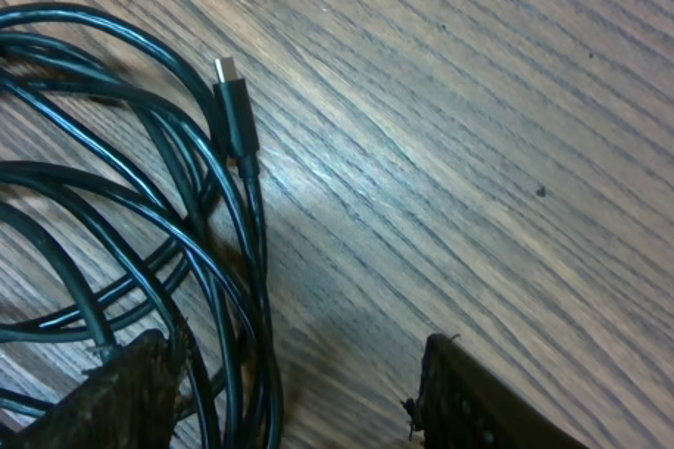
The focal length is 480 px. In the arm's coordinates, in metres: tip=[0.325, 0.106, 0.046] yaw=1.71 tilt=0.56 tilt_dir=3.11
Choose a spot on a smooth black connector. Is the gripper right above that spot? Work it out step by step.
Smooth black connector: at (231, 93)
Where the gripper would land: (286, 313)
Offset right in the picture ≈ -0.019 m
Offset up in the picture ≈ 0.068 m
Picture right, in the arm's axes = (cos(yaw), sin(yaw)) = (cos(1.71), sin(1.71)) = (-0.139, 0.990)
Picture up, in the arm's axes = (-sin(yaw), cos(yaw)) = (-0.990, -0.139)
Move = offset right × picture right + offset up × picture up = -0.019 × (-0.139, 0.990) + 0.068 × (-0.990, -0.139) = (-0.065, -0.028) m
Goal = tip + move = (0.325, 0.106) + (-0.065, -0.028) = (0.260, 0.078) m
Length of the move = √((-0.065)² + (-0.028)²) = 0.071 m
Lined up (within 0.02 m)? 0.071 ≥ 0.02, so no
